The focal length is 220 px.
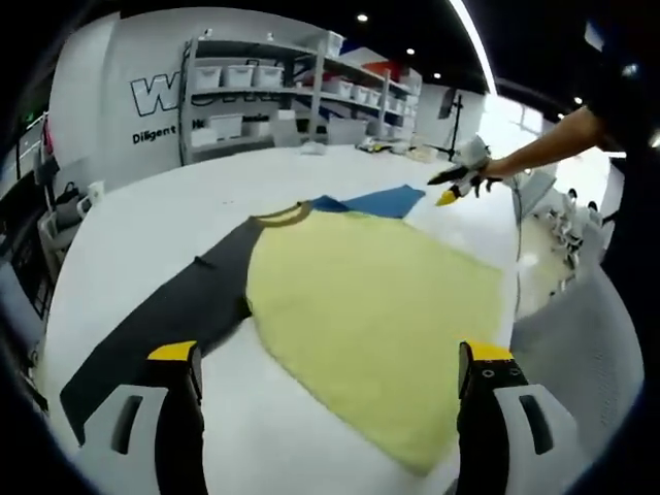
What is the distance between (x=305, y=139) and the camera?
7.934 ft

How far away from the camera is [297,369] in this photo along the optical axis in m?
0.177

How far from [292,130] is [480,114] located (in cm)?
484.9

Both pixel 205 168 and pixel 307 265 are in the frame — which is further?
pixel 205 168

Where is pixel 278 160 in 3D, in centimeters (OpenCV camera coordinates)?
(-23.6, -36.9, 86.6)

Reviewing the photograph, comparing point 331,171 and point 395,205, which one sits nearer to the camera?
point 395,205

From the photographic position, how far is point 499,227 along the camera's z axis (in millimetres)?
532

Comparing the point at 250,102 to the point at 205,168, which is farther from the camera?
the point at 250,102

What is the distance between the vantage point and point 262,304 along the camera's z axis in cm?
23.3

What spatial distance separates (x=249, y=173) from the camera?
2.207 ft

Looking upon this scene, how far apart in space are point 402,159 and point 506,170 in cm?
91.9

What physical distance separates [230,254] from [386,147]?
1283 millimetres

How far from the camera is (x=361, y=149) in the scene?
132.3cm

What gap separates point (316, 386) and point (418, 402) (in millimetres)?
96

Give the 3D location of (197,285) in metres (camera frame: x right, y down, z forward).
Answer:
(-0.177, 0.050, 0.242)

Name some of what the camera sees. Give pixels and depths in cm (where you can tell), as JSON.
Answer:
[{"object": "blue sleeve", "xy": [382, 199], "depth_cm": 55.8}, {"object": "brown collar", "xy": [281, 215], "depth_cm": 42.0}, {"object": "grey mesh chair", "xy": [578, 351]}, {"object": "white table", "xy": [155, 211], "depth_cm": 40.4}, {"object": "black sleeve", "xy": [155, 320], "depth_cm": 18.3}]

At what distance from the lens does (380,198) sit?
563mm

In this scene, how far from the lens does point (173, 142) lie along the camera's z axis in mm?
1726
